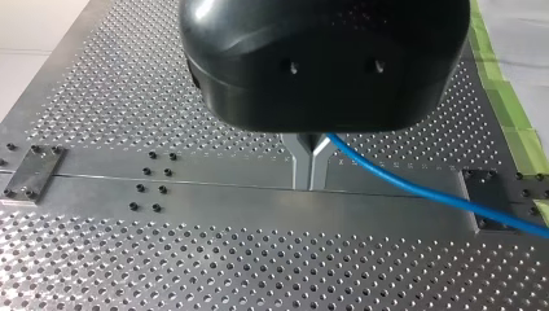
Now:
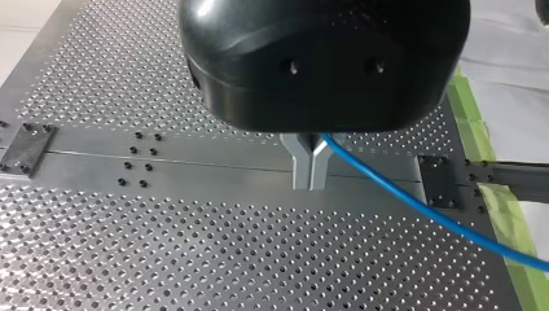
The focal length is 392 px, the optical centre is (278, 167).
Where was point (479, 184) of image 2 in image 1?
[536, 201]
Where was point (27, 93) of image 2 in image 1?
[38, 114]
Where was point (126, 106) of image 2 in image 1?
[140, 125]
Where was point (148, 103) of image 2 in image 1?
[163, 120]
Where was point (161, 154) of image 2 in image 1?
[176, 175]
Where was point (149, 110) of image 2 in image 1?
[164, 128]
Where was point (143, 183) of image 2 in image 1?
[156, 207]
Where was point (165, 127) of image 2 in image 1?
[180, 146]
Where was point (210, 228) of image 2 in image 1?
[230, 257]
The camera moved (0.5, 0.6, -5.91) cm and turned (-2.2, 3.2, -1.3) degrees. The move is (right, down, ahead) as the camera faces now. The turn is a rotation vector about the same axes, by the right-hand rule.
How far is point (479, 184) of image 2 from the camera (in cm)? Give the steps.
Match in image 1: (536, 201)
Lens distortion: small
Without the rotation = (536, 201) rotated by (2.2, -3.2, 1.3) degrees = (504, 190)
Parallax in x = 504 - 479 = 25 px
Pixels from centre = 504 - 278 = 226 px
Depth = (focal length * move right - pixels from centre * move ahead) / parallax = (392 * 0.5 - 226 * (-5.91)) / 25 = (196 - (-1335.66)) / 25 = 1531.66 / 25 = 61.3 cm
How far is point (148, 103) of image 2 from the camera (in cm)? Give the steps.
Match in image 1: (163, 120)
Lens distortion: small
Without the rotation = (163, 120) rotated by (2.2, -3.2, 1.3) degrees = (139, 101)
Parallax in x = 139 - 148 = -9 px, too small to triangulate
Depth ~ 67.3 cm
